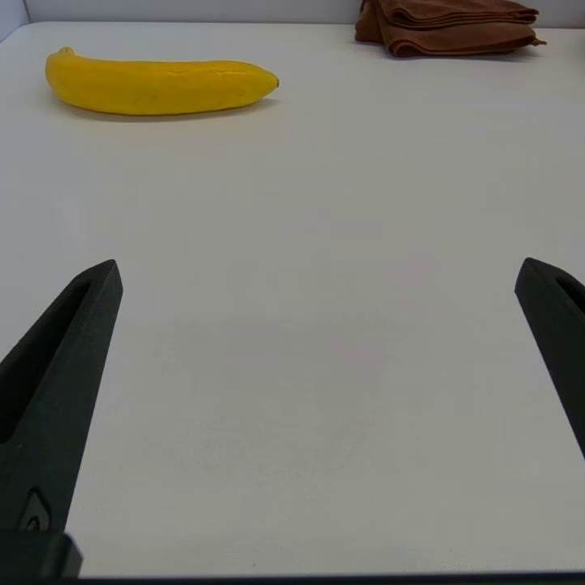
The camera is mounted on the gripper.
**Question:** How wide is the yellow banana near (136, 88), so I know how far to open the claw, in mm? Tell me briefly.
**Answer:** The true width of the yellow banana near (136, 88) is 38 mm.

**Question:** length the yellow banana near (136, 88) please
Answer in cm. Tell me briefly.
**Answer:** Tip to tip, the yellow banana near (136, 88) measures about 17 cm.

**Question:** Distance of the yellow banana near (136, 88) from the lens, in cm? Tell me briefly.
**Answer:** From the viewpoint of this photo, the yellow banana near (136, 88) is 38 cm away.

